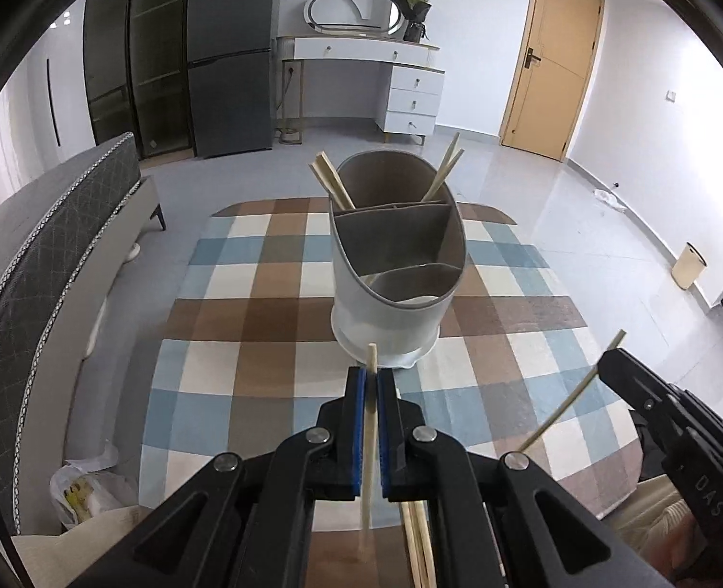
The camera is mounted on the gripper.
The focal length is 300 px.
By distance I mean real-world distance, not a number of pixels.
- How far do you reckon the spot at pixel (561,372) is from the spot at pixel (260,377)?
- 350 mm
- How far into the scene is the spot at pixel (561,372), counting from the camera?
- 297 mm
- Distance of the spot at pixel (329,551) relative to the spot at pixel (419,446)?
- 194 mm
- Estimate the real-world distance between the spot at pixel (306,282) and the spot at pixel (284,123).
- 1932 mm
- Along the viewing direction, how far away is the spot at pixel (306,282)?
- 365 mm
